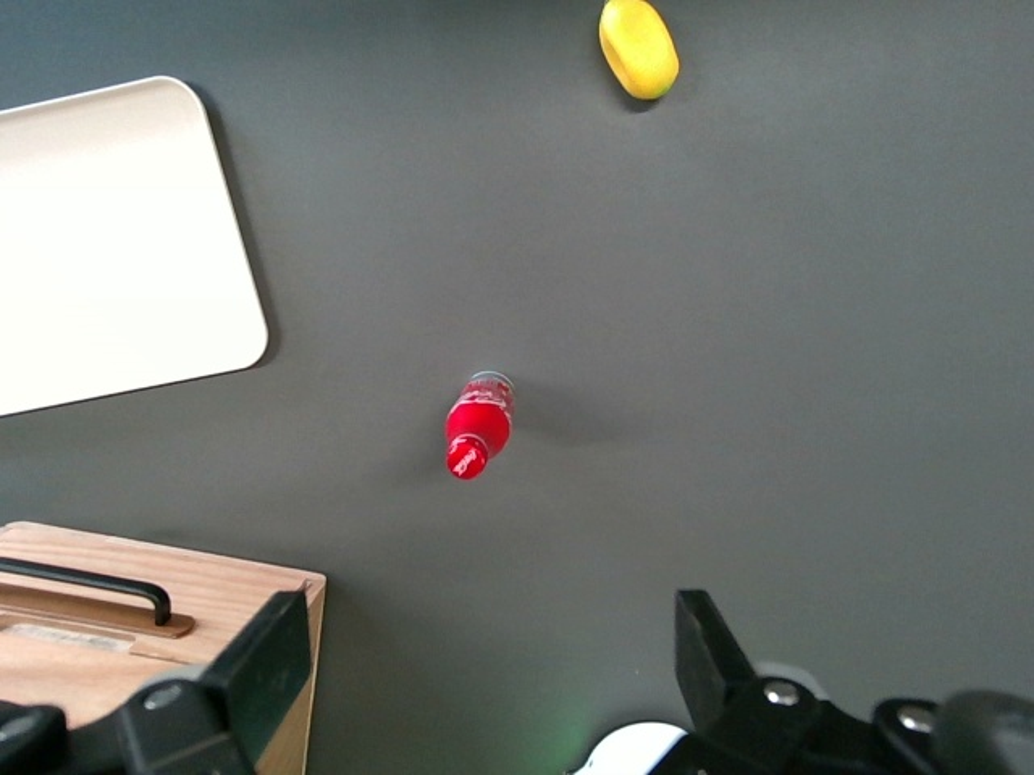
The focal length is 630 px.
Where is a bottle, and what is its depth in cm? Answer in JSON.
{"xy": [479, 420], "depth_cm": 47.4}
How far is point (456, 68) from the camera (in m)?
0.546
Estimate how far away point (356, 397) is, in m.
0.610
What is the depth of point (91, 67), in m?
0.549
